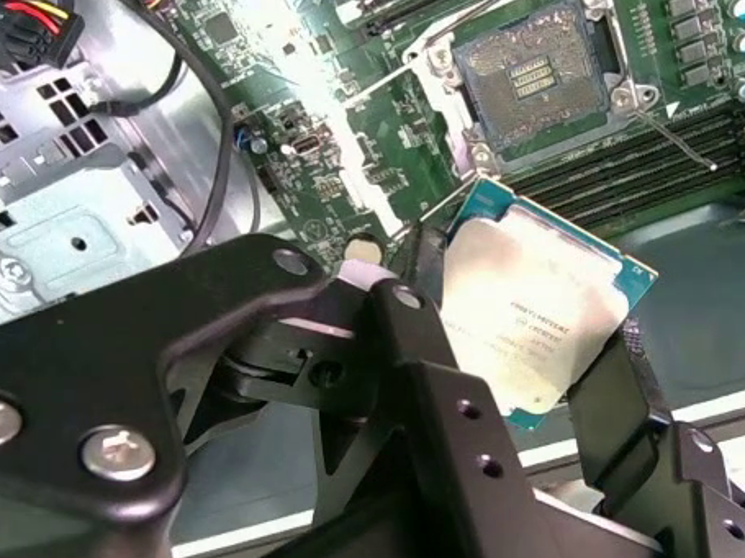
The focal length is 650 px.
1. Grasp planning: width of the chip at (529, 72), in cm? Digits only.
5.8
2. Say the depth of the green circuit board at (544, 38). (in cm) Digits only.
28.4
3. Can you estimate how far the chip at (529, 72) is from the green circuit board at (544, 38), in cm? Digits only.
1.6
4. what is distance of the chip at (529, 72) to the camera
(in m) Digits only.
0.292
